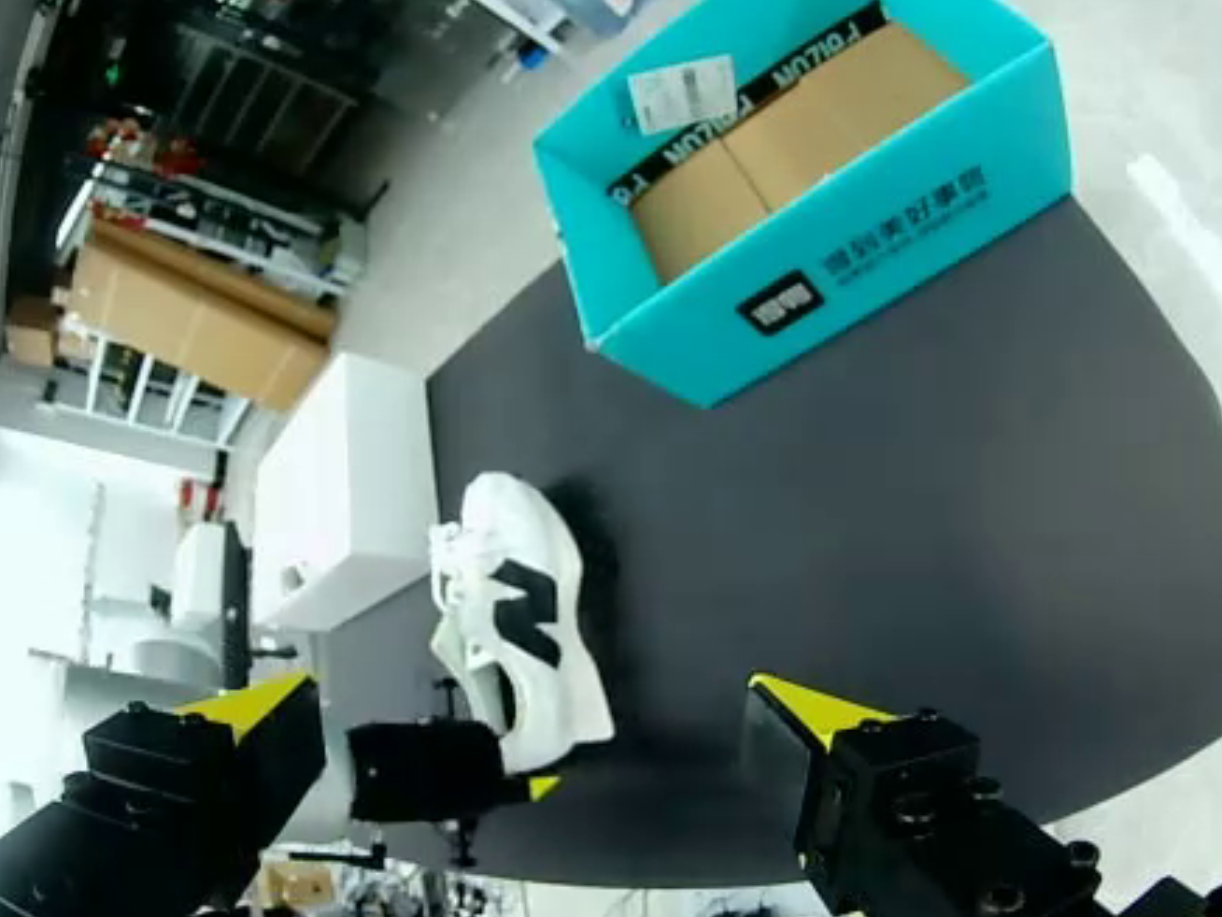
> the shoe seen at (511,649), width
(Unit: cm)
12.7 centimetres.
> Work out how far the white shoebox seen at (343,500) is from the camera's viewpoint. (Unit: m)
0.708 metres.
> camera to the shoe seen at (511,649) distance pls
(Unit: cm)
46.4 centimetres.
